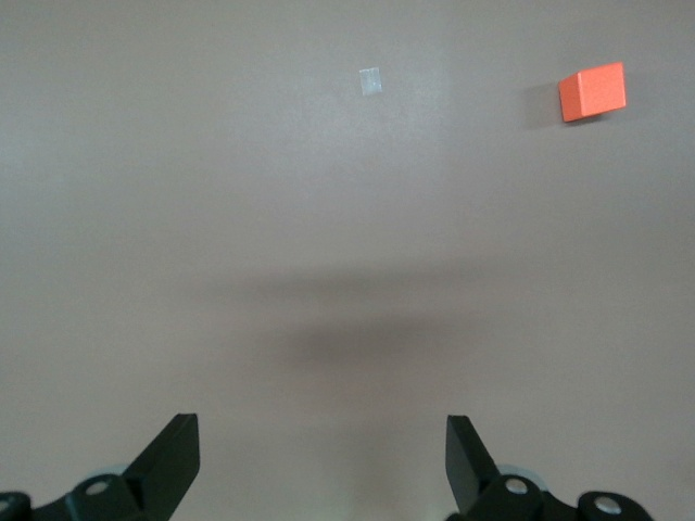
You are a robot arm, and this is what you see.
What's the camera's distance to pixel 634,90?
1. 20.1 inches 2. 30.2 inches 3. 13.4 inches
1
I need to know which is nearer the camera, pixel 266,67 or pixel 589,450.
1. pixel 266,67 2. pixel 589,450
1
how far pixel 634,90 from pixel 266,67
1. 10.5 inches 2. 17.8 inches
2
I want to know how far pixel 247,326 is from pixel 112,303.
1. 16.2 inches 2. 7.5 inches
2
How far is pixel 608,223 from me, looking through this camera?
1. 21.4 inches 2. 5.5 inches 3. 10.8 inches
1
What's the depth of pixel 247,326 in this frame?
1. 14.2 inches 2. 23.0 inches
2
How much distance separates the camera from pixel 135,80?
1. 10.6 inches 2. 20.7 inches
2
